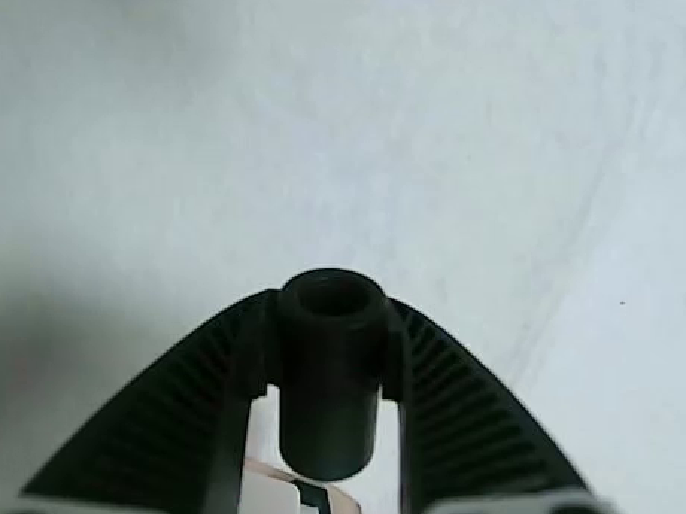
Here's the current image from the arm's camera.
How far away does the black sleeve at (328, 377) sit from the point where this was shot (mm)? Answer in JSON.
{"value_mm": 127}

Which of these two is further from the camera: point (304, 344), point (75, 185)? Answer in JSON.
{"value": "point (75, 185)"}

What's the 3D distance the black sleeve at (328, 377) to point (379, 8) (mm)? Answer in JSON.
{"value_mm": 142}

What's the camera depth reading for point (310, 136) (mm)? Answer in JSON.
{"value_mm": 229}

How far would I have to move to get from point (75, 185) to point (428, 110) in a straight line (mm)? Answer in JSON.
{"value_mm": 123}

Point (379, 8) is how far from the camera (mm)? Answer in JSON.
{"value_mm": 221}

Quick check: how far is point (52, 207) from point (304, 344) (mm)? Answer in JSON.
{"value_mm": 144}

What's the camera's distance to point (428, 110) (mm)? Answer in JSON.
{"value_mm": 229}

